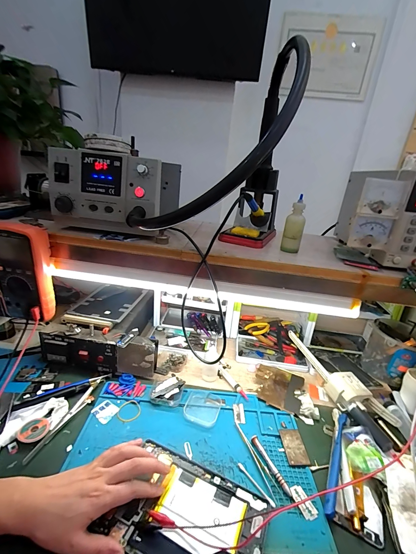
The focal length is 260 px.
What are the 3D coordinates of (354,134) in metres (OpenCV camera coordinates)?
(0.732, -0.713, 1.317)

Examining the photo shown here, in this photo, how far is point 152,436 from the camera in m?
0.44

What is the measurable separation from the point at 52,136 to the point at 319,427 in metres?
0.96

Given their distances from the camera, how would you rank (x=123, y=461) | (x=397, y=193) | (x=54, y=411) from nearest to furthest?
(x=123, y=461)
(x=397, y=193)
(x=54, y=411)

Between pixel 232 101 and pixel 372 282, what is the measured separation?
1114 mm

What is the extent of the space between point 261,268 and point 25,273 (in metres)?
0.41

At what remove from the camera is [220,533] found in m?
0.33

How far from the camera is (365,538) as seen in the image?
0.34m

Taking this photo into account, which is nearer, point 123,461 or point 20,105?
point 123,461

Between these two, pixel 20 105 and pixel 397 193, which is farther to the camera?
pixel 20 105

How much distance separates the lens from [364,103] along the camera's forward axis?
122.0cm

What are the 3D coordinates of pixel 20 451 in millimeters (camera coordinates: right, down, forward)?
(-287, 266, 401)

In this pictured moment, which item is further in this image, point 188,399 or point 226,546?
point 188,399

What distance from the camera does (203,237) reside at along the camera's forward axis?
1.859 ft

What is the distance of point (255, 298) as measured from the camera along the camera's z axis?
474 mm

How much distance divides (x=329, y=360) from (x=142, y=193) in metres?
0.60

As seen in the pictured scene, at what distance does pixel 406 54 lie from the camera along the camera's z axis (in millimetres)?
1124

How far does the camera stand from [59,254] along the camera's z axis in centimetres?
48.5

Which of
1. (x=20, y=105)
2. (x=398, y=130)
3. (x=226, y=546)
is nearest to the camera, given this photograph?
(x=226, y=546)

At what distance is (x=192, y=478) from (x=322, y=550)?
18.1cm

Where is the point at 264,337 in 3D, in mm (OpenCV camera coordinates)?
(155, 167, 720)

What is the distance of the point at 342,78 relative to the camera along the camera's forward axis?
1.16m

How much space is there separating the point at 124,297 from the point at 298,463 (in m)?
0.50
